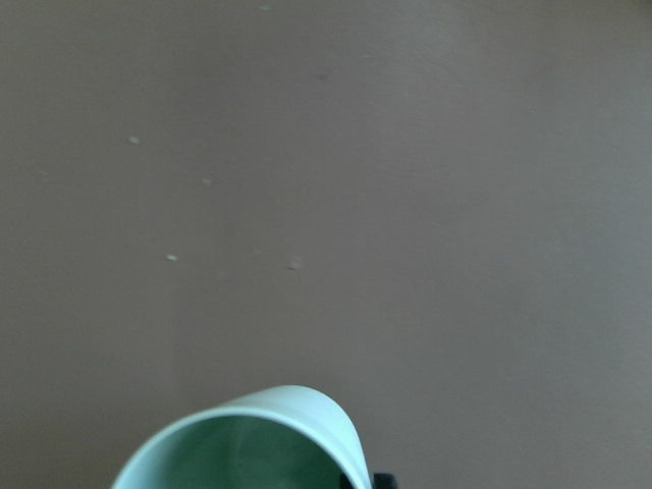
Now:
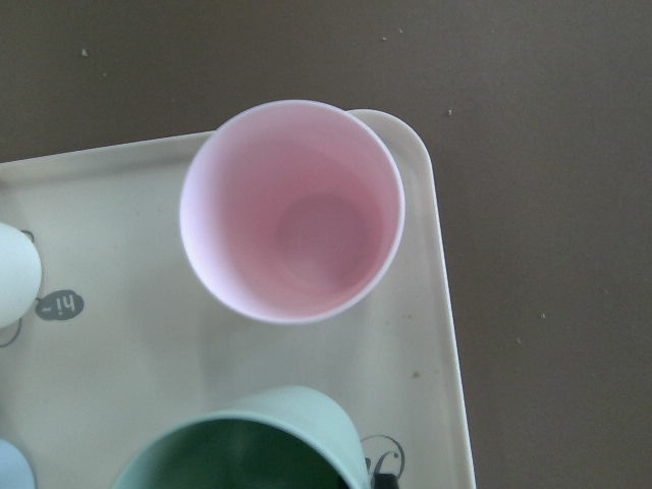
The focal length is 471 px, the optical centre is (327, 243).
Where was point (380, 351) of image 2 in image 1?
out of view
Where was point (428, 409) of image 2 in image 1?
out of view
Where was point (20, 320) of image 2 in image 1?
out of view
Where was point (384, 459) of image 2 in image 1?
out of view
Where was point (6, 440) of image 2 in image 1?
out of view
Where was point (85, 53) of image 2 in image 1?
out of view
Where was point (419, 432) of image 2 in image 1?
out of view
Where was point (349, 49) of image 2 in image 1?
out of view
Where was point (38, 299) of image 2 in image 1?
out of view
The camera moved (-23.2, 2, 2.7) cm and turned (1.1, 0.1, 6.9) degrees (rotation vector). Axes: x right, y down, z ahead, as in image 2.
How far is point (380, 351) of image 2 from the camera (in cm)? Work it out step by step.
Match in image 1: out of view, so can't triangulate
Depth by eye ≈ 22.9 cm
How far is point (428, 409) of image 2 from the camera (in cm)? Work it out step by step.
Match in image 1: out of view, so can't triangulate
Depth by eye ≈ 22.4 cm
